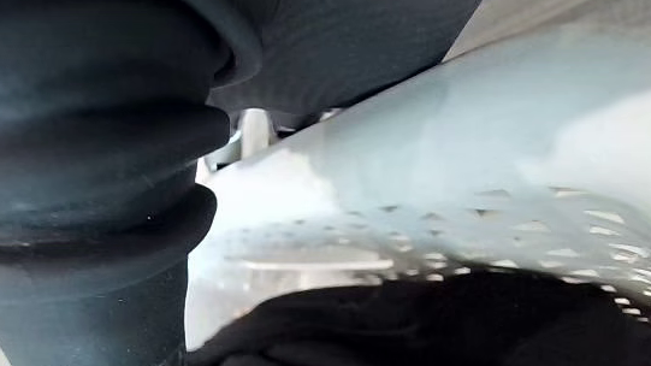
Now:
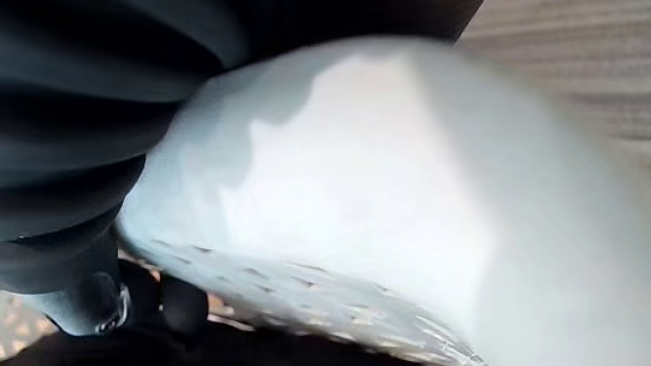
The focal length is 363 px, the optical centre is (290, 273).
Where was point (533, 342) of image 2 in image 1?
out of view
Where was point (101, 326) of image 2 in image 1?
on the gripper
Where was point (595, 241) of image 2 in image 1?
out of view
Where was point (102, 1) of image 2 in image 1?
on the gripper
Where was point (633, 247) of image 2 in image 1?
out of view
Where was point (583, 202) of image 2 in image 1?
out of view
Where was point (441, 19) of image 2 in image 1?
on the gripper
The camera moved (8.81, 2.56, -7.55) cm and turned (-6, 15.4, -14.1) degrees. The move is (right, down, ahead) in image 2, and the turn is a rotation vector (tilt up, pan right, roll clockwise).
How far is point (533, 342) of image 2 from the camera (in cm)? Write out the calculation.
Match in image 1: out of view, so can't triangulate
Depth ≈ 5.5 cm
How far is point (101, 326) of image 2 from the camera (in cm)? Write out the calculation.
Match in image 1: it moves with the camera, so can't triangulate
Depth ≈ 10.0 cm
